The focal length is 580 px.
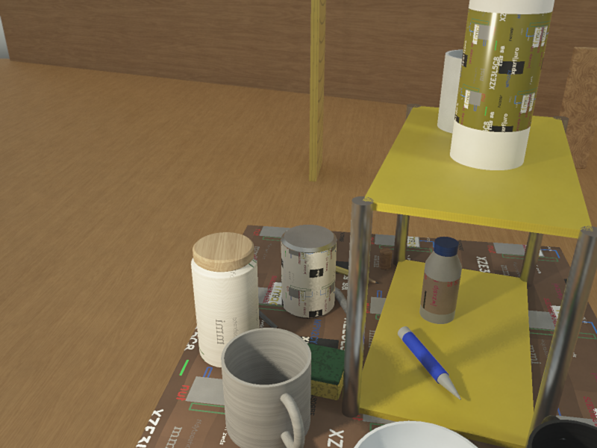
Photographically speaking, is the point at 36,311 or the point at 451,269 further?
the point at 36,311

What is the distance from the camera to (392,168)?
589 millimetres

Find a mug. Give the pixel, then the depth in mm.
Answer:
(267, 404), 551 mm

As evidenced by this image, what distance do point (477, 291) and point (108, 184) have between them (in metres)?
2.238

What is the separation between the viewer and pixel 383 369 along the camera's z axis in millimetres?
681

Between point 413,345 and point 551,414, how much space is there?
0.614ft

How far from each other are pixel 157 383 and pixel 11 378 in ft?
1.301

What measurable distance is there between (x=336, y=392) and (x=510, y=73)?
37.7 cm

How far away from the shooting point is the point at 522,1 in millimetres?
512

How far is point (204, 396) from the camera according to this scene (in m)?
0.653

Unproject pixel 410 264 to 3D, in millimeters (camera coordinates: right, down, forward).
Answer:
(175, 63, 896)

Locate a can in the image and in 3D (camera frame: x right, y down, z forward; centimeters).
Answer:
(308, 271), at (1.3, 6.1, 74.5)

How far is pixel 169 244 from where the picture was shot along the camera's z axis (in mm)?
2202

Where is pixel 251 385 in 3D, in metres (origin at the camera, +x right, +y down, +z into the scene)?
(-0.044, 0.152, 0.543)

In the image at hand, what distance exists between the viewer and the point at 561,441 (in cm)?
47.9

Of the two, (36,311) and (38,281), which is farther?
(38,281)

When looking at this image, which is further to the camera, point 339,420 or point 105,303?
point 105,303

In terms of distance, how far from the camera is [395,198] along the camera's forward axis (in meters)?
0.522

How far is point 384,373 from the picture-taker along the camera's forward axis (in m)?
0.675

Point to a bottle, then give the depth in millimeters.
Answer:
(441, 282), 732 millimeters

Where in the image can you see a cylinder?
(385, 258)
